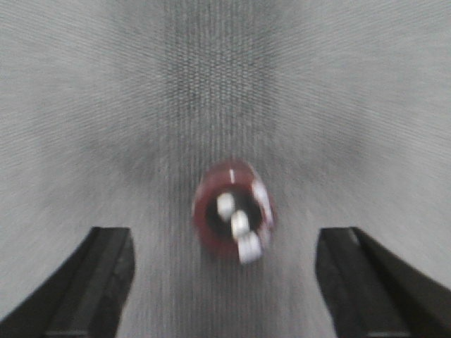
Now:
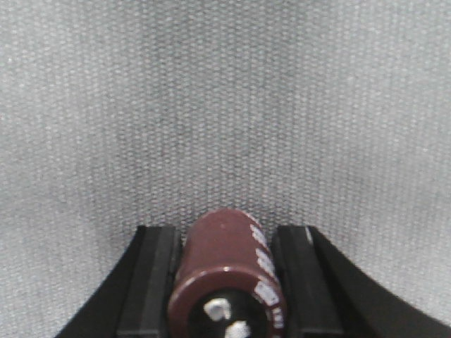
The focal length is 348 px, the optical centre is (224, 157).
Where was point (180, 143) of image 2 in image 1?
[191, 106]
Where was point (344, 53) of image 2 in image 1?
[311, 40]
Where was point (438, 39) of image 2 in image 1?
[378, 29]
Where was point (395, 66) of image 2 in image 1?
[348, 49]
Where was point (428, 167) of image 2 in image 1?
[375, 125]
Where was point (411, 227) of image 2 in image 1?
[365, 173]
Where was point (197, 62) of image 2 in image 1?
[205, 46]
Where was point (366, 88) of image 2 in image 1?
[327, 65]
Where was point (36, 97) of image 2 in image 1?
[87, 71]
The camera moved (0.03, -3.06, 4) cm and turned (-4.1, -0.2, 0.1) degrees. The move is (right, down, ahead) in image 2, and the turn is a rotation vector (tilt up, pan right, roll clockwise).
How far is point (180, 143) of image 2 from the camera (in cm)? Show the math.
In image 1: (191, 106)
Lens distortion: small
Without the rotation = (191, 106) rotated by (4.1, 0.2, -0.1) degrees = (192, 80)
Shift in y = 80 − 143 = -63 px
Pixels from centre = 80 − 157 = -77 px
Depth = (focal length × move down − pixels from centre × move ahead) / shift = (348 × (-3.06) − (-77) × 4) / (-63) = (-1064.88 − (-308)) / (-63) = -756.88 / (-63) = 12.0 cm
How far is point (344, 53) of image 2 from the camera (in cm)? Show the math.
In image 1: (311, 40)
Lens distortion: small
Without the rotation = (311, 40) rotated by (4.1, 0.2, -0.1) degrees = (314, 11)
Shift in y = 11 − 53 = -42 px
Pixels from centre = 11 − 157 = -146 px
Depth = (focal length × move down − pixels from centre × move ahead) / shift = (348 × (-3.06) − (-146) × 4) / (-42) = (-1064.88 − (-584)) / (-42) = -480.88 / (-42) = 11.4 cm
